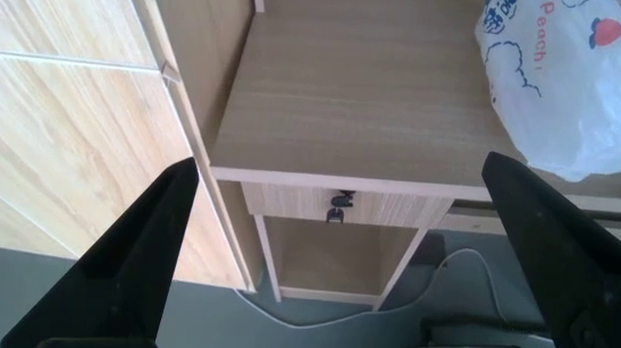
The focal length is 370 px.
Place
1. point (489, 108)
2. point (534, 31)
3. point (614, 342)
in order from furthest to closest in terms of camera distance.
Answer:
point (489, 108), point (534, 31), point (614, 342)

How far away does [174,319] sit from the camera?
99.7cm

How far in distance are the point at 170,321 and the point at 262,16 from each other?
82.4 centimetres

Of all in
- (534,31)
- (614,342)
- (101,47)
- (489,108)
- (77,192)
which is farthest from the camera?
(77,192)

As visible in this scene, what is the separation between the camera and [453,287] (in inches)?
41.58

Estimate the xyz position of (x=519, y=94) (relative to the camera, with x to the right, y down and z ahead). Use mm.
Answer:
(240, -91, 435)

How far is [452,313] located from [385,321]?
187 millimetres

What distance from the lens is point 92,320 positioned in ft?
0.24

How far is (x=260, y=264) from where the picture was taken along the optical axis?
99.4 centimetres

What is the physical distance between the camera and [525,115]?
421 mm

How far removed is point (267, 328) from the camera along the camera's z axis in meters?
0.99

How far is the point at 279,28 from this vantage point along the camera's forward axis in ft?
1.96

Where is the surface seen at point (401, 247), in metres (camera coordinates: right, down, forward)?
(0.175, 0.143, 0.720)

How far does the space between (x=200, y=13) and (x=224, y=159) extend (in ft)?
0.56

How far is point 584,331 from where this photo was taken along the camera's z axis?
0.278 ft

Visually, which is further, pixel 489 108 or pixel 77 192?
pixel 77 192

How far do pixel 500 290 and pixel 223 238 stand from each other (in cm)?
81.4

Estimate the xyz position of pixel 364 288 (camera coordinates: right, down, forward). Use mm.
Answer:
(136, 288, 928)

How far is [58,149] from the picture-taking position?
0.52m

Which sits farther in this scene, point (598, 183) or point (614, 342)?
point (598, 183)

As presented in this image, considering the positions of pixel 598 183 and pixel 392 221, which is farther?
pixel 392 221

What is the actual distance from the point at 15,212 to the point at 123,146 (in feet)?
1.58

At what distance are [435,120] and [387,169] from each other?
0.11m
